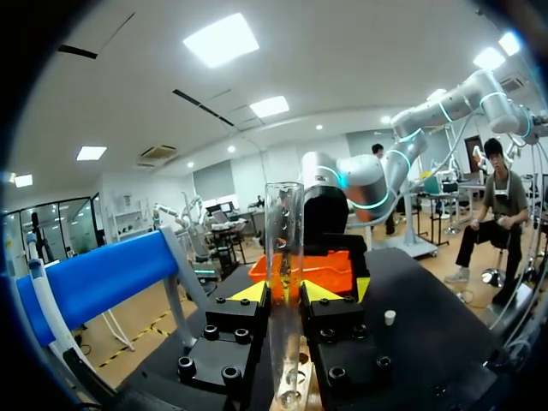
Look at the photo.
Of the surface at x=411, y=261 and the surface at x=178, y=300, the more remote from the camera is the surface at x=411, y=261.
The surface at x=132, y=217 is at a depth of 3415 mm.
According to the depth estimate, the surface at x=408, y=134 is 437 mm from the camera.
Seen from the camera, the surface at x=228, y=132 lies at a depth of 3545 mm.
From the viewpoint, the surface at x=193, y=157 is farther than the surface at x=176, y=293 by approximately 3847 mm.
